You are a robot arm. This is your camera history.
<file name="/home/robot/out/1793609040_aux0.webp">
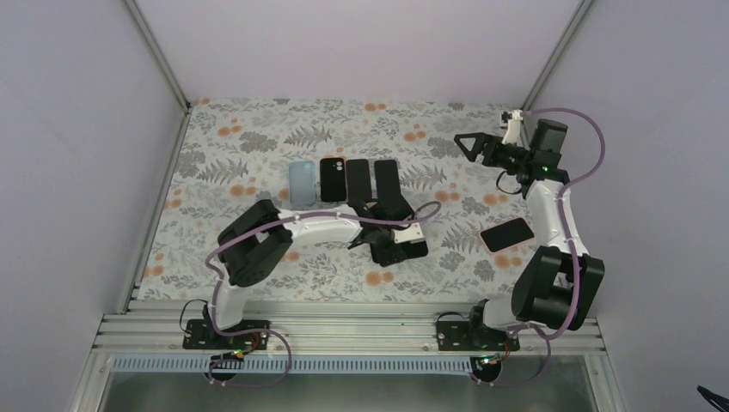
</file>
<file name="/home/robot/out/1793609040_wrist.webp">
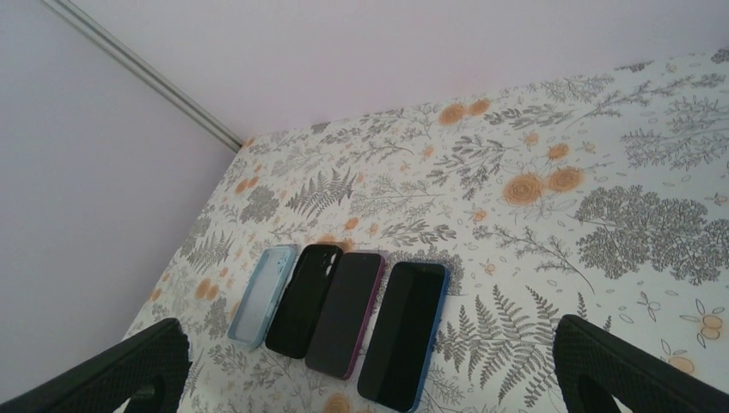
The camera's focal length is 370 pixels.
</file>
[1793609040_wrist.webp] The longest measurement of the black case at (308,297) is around 6.0 inches.
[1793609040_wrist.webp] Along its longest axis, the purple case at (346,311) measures 5.7 inches.
